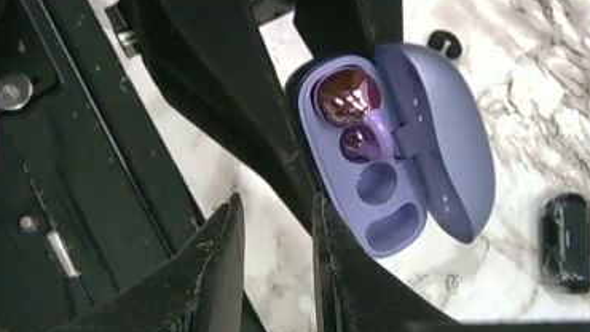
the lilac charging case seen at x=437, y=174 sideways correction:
Right: 0.044 m
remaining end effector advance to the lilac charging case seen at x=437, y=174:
0.023 m
